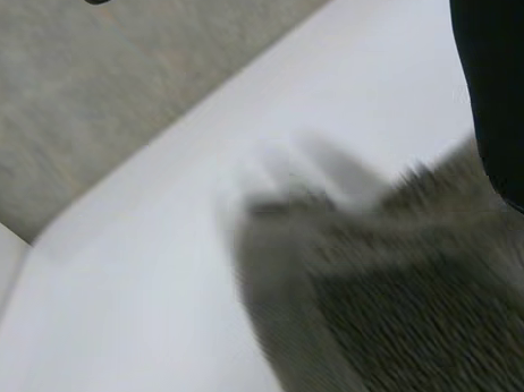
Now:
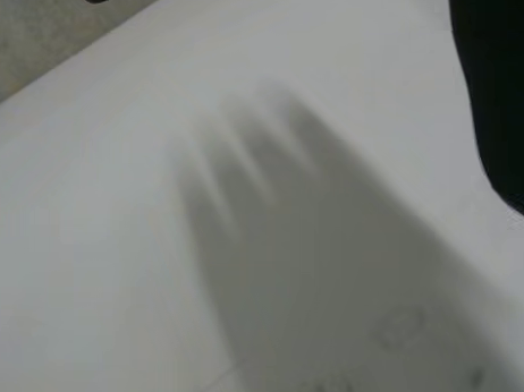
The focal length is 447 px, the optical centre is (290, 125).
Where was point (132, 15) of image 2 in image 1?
[197, 102]
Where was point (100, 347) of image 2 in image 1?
out of view
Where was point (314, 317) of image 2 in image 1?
out of view
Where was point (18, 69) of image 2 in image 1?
[83, 171]
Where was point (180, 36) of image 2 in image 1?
[255, 123]
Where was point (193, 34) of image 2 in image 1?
[269, 119]
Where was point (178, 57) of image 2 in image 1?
[256, 148]
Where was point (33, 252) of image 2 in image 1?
out of view
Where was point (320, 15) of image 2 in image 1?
[431, 85]
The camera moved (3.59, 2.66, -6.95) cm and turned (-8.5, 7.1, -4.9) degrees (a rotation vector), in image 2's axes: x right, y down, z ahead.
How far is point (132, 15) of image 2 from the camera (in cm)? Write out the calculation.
Match in image 1: (197, 102)
Lens distortion: small
Corrected for the turn = (197, 102) rotated by (8.5, -7.1, 4.9) degrees = (140, 22)
Shift in x = 140 − 132 = 8 px, too small to triangulate
Depth ≈ 60.5 cm
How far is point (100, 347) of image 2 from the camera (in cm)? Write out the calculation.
Match in image 1: out of view, so can't triangulate
Depth ≈ 21.5 cm
